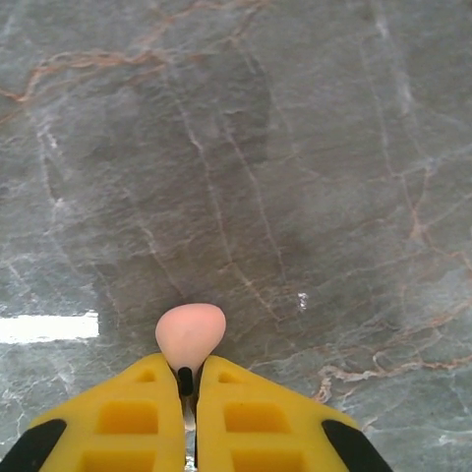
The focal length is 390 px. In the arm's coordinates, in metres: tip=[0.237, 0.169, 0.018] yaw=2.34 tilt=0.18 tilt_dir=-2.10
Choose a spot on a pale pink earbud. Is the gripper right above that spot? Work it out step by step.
Pale pink earbud: at (190, 334)
Spot straight below the gripper: (195, 362)
Gap right in the image ≈ -0.001 m
Gap up in the image ≈ 0.012 m
Image right, in the arm's axes = (cos(yaw), sin(yaw)) = (cos(2.34), sin(2.34)) = (-0.696, 0.718)
Image up, in the arm's axes = (-sin(yaw), cos(yaw)) = (-0.718, -0.696)
Move = gap right × image right + gap up × image up = -0.001 × (-0.696, 0.718) + 0.012 × (-0.718, -0.696) = (-0.008, -0.009) m
Target = tip + move = (0.237, 0.169) + (-0.008, -0.009) = (0.229, 0.160) m
Distance to move = √((-0.008)² + (-0.009)²) = 0.012 m
Lined up (within 0.02 m)? 0.012 < 0.02, so yes
